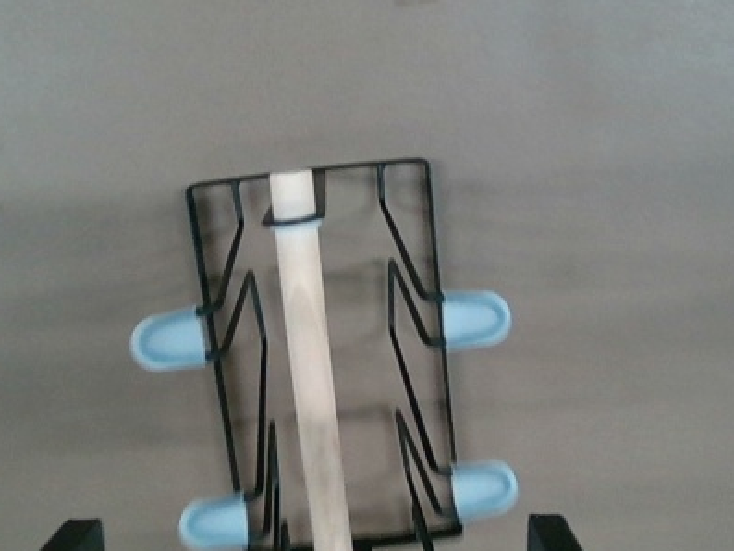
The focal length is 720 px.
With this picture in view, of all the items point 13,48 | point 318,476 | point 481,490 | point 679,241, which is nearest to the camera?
point 318,476

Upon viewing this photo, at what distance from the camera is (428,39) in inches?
14.66

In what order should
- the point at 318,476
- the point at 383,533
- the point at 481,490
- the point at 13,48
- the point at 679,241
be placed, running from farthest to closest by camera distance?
the point at 383,533 > the point at 679,241 > the point at 13,48 > the point at 481,490 > the point at 318,476

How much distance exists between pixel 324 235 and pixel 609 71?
0.580 ft

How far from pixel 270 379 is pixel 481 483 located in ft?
0.556

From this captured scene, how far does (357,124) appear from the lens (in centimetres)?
38.1

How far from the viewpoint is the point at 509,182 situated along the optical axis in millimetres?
392

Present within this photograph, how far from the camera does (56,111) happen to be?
1.220ft

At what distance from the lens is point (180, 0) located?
36.2 centimetres

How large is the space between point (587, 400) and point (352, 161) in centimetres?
19.6

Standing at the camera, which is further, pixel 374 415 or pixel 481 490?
pixel 374 415

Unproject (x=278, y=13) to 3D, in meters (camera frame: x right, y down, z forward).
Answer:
(-0.046, -0.135, 0.366)

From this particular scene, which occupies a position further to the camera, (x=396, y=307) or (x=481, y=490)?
(x=396, y=307)

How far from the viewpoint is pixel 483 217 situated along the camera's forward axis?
15.57 inches

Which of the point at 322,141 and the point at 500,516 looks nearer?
the point at 322,141

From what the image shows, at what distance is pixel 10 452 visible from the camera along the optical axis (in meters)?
0.414

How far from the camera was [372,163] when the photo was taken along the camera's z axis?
38.4 centimetres

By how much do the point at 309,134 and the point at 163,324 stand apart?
0.167m

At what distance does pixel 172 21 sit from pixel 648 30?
25.0 cm

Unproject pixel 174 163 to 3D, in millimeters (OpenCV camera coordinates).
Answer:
(-103, -60, 381)

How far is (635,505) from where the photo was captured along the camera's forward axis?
44.1 cm

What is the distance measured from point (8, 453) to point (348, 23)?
31.0 centimetres

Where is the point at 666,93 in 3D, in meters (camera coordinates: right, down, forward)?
(0.162, -0.099, 0.385)
